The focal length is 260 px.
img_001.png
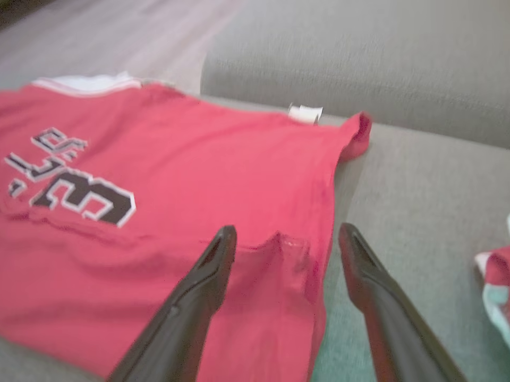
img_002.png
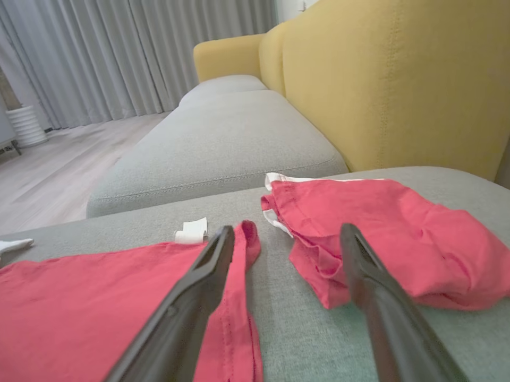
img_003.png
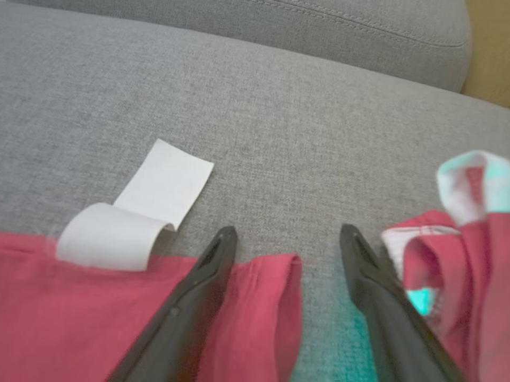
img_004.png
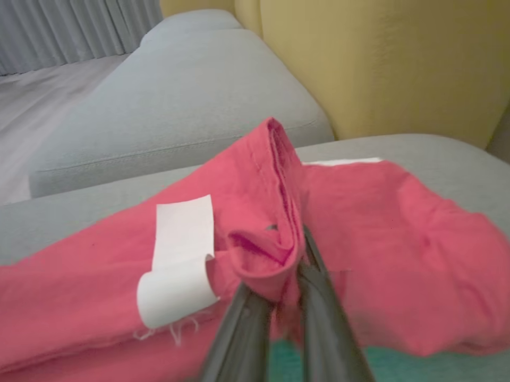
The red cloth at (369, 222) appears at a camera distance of 16.3 cm.
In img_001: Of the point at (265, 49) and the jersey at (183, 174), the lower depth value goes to the jersey at (183, 174).
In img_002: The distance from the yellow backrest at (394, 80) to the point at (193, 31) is 330.9 cm.
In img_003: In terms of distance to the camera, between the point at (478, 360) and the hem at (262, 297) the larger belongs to the hem at (262, 297).
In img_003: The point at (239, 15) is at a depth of 27.3 cm.
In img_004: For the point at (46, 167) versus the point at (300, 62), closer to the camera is the point at (46, 167).
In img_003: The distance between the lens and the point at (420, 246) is 6.6 cm.
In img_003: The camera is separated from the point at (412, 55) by 27.4 cm.
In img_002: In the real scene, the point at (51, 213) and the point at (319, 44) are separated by 137.9 cm, point to point.
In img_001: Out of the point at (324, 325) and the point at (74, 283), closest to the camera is the point at (324, 325).
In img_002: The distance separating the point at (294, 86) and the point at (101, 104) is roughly 311.5 cm.
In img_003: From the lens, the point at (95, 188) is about 10.6 cm away.
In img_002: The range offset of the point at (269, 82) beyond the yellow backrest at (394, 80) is 141.0 cm.
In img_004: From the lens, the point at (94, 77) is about 240.0 cm away.
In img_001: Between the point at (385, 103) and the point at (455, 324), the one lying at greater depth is the point at (385, 103).
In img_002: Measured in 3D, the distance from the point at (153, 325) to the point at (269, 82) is 193.6 cm.
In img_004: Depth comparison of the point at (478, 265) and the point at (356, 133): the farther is the point at (356, 133).
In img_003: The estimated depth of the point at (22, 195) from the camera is 10.1 cm.
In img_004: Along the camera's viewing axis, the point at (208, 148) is 45.3 cm out.
